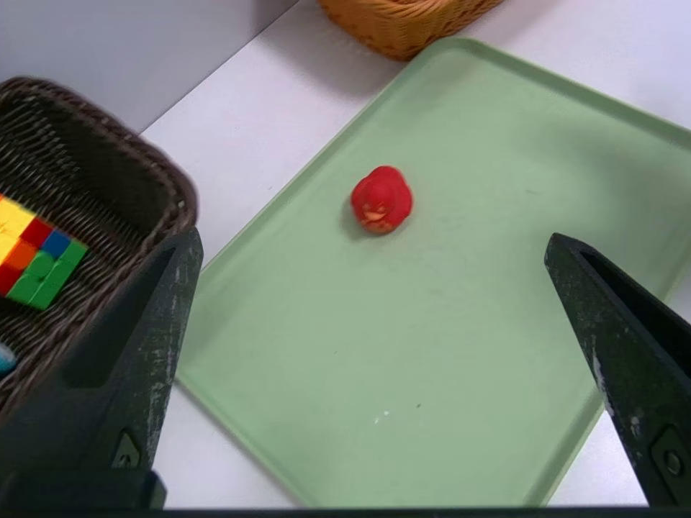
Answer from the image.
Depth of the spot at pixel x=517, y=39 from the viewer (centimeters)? about 43.5 cm
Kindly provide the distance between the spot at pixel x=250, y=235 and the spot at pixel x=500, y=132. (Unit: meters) about 0.221 m
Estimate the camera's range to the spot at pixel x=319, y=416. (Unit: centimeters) about 29.6 cm
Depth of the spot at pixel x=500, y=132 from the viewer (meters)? about 0.384 m
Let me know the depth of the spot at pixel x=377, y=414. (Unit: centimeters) about 29.4 cm
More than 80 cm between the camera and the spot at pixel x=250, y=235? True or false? false
